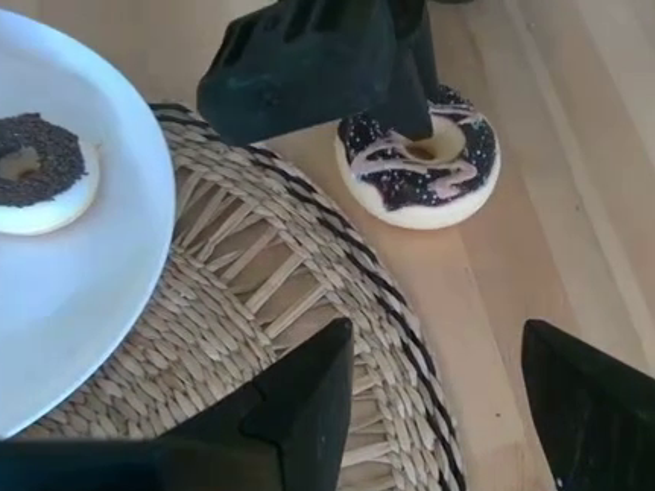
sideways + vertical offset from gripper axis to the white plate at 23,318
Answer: 15.3 cm left / 2.7 cm down
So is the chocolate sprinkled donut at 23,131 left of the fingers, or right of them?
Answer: left
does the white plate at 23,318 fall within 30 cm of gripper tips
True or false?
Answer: true
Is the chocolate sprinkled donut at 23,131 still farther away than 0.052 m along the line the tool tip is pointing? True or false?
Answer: true
